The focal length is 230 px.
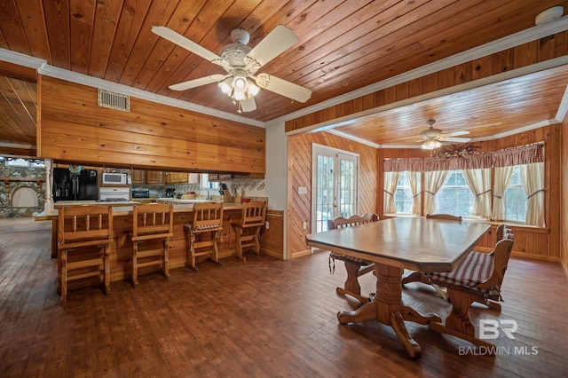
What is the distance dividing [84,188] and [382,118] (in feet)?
24.3

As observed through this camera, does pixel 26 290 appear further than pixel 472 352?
Yes

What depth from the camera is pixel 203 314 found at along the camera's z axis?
7.10 feet

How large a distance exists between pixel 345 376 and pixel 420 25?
2526 mm

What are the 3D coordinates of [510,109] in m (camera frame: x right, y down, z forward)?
(3.37, -1.18, 3.40)

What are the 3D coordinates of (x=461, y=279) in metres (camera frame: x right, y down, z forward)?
(1.36, 0.70, 1.75)

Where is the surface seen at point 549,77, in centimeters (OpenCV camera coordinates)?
(284, -119, 244)

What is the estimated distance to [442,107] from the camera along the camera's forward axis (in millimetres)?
3318

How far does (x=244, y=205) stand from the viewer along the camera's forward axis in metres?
3.70

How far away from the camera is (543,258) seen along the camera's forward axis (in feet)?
13.1

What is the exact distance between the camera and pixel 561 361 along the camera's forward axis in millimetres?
1571

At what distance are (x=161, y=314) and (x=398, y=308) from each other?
2128mm

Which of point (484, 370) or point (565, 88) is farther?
point (565, 88)

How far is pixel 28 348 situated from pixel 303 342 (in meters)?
2.02

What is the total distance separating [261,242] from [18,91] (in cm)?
411

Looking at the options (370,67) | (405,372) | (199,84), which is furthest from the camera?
(370,67)

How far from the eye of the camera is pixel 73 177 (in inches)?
234

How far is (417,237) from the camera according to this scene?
2.05 metres

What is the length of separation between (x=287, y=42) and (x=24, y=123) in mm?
5996

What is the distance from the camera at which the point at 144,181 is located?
23.6 ft

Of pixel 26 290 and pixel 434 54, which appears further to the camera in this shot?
pixel 26 290

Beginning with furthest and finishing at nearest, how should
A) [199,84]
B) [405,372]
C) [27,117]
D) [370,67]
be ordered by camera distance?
[27,117], [370,67], [199,84], [405,372]

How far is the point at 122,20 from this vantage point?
1.72 meters
